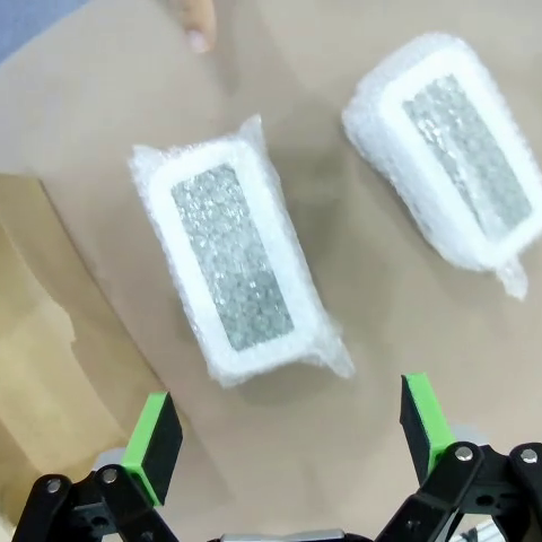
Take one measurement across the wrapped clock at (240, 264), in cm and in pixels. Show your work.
Actual size ≈ 14.4 cm
Endpoints: (195, 145), (278, 365)
Size in pixels = √((278 − 195)² + (365 − 145)²) = 235 px
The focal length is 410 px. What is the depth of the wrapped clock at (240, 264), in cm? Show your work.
Distance from the camera = focal length × actual size / size in pixels = 410 × 14.4 / 235 = 25.1 cm
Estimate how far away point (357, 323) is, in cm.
30.4
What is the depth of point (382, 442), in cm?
31.7
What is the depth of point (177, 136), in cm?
28.8
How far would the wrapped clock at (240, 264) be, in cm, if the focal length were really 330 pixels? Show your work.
Distance from the camera = focal length × actual size / size in pixels = 330 × 14.4 / 235 = 20.2 cm
